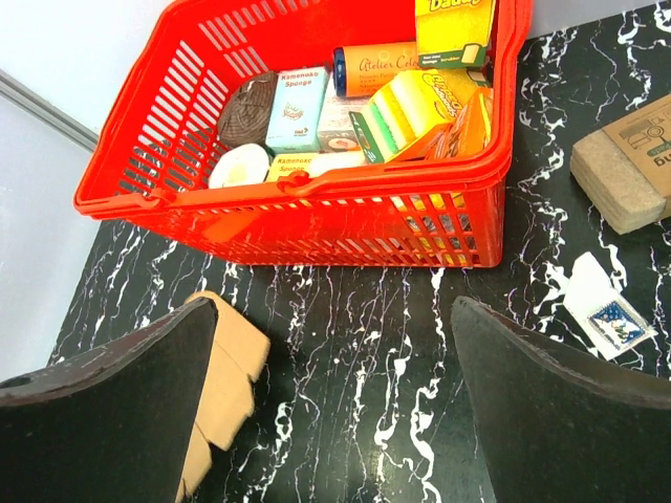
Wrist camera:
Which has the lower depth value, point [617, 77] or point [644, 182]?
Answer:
point [644, 182]
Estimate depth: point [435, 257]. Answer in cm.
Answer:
around 45.4 cm
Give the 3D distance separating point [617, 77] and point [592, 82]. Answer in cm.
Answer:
around 2.4 cm
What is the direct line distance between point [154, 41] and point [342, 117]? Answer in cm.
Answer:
around 26.3 cm
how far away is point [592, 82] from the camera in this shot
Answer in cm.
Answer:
around 48.9 cm
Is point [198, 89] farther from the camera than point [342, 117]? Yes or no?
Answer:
yes
